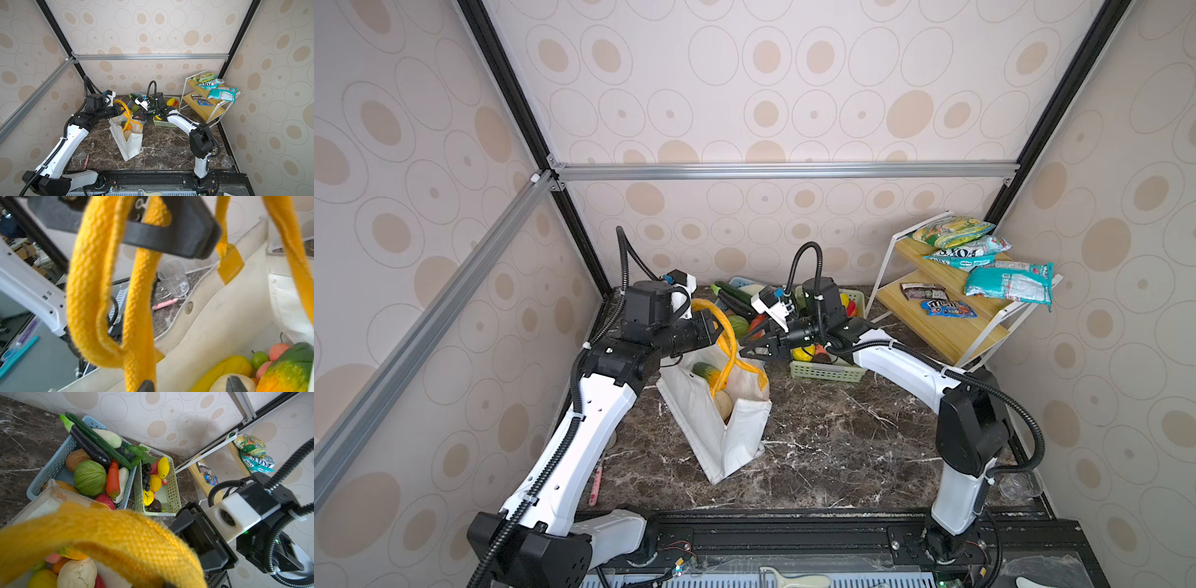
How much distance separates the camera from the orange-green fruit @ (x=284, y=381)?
About 22.7 cm
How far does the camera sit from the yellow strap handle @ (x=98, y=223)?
About 6.6 cm
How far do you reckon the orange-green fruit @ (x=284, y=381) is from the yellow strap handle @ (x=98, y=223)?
About 26.7 cm
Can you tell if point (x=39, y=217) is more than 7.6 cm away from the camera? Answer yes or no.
Yes
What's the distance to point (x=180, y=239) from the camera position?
About 7.6 cm
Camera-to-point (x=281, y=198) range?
About 9.3 cm
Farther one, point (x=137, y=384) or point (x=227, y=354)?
Point (x=227, y=354)
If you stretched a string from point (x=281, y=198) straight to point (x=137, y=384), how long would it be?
About 11.7 cm
